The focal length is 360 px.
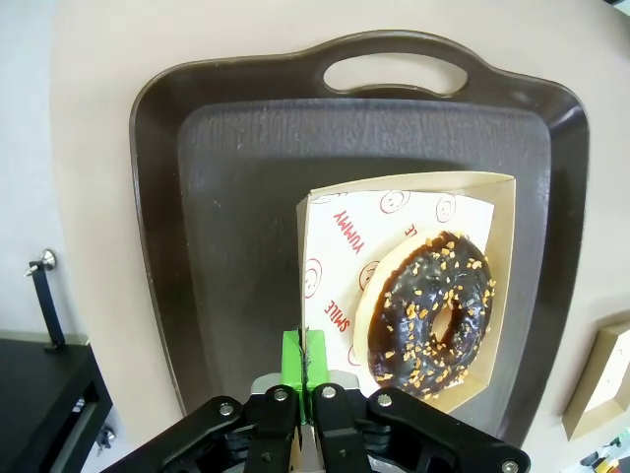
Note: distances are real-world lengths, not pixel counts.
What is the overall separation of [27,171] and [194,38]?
3.753 ft

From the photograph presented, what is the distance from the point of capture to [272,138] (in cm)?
19.3

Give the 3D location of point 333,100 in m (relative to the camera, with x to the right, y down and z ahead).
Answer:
(0.011, -0.079, 0.190)

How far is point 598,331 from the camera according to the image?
276mm

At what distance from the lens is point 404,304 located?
156 mm

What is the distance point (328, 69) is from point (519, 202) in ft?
0.513

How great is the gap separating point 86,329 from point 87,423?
3.435 ft

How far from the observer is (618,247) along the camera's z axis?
9.93 inches

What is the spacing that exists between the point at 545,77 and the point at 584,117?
0.140 ft

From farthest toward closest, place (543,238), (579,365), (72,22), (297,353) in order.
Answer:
1. (579,365)
2. (543,238)
3. (72,22)
4. (297,353)

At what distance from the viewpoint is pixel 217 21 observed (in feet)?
0.564

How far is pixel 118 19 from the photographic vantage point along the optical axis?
162mm

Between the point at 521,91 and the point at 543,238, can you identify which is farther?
the point at 543,238

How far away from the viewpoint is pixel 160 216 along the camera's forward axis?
7.17 inches

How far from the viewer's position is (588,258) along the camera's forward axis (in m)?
0.248

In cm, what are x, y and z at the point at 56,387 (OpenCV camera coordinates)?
(-77.4, 44.0, 80.5)

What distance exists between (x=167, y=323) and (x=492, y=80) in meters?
0.238

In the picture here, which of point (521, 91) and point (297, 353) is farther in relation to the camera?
point (521, 91)

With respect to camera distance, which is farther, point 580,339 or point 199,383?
point 580,339

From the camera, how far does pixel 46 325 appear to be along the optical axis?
3.245 ft

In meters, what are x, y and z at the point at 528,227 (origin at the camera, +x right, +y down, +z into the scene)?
(0.155, -0.010, 0.226)

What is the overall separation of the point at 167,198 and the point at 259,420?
0.451 feet

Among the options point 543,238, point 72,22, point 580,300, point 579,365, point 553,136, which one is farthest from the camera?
point 579,365
